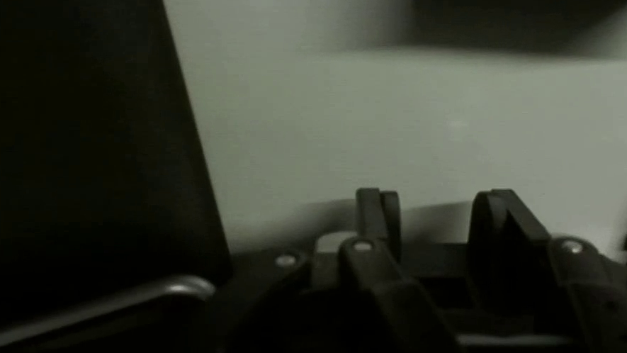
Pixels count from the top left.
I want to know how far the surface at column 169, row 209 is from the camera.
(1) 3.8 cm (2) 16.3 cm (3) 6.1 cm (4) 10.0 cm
(2)
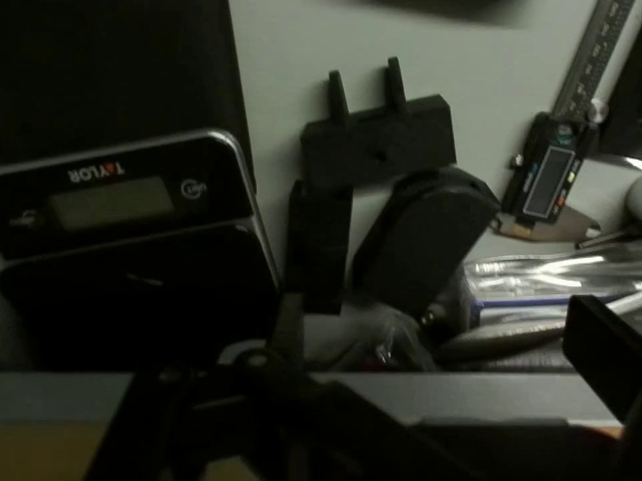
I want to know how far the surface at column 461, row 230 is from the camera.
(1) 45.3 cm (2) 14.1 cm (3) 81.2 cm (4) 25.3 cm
(4)
